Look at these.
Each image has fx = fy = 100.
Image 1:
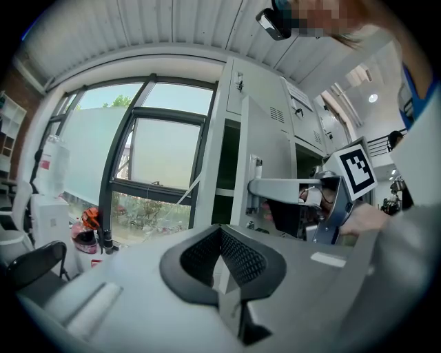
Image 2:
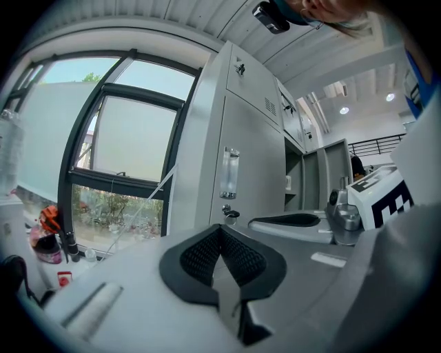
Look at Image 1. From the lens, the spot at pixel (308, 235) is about 10.9 cm away.
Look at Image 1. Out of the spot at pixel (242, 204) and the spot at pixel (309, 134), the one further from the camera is the spot at pixel (309, 134).
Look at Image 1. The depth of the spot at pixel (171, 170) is 105.1 cm.
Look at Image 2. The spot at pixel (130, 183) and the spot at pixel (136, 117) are 64.8 cm apart.
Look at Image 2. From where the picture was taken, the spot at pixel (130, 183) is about 66.8 cm away.
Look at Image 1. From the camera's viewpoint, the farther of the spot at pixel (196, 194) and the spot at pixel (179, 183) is the spot at pixel (179, 183).
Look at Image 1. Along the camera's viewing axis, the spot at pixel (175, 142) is 108.4 cm out.
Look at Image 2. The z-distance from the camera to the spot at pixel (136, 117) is 76.6 cm.
